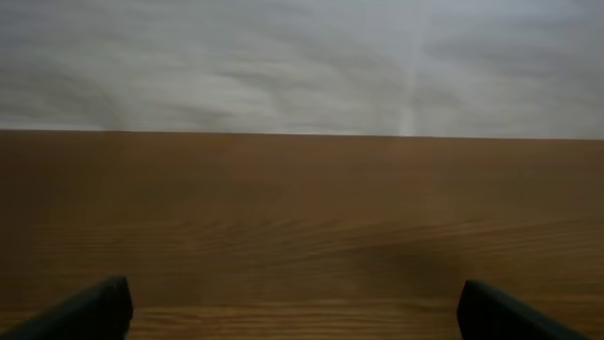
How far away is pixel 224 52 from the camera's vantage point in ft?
1.866

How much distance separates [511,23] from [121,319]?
701mm

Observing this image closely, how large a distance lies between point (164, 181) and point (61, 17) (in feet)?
1.036

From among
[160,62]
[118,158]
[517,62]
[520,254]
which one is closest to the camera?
[520,254]

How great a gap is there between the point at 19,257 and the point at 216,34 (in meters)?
0.410

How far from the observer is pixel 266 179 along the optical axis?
0.493 m

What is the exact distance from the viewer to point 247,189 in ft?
1.532

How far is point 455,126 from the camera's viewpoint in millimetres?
673

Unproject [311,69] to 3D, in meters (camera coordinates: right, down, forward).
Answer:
(0.016, -0.174, 0.596)

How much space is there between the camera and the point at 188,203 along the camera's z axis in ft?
1.412

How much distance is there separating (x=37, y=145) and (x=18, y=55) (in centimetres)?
14.9

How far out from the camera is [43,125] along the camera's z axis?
59.3cm

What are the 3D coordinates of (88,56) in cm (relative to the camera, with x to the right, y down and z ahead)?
(-35.1, -18.8, 54.8)

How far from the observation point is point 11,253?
0.334 m

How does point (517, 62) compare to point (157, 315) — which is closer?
point (157, 315)

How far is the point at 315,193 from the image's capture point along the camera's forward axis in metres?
0.470

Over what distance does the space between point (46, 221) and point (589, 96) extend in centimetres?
91.7

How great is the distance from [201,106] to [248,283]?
385 millimetres

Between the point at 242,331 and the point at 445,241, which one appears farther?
the point at 445,241

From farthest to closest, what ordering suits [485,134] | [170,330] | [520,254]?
[485,134]
[520,254]
[170,330]

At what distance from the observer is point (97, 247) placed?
352 millimetres

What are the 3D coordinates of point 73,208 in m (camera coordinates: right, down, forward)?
(-0.281, 0.047, 0.406)

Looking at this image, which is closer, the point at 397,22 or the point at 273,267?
the point at 273,267
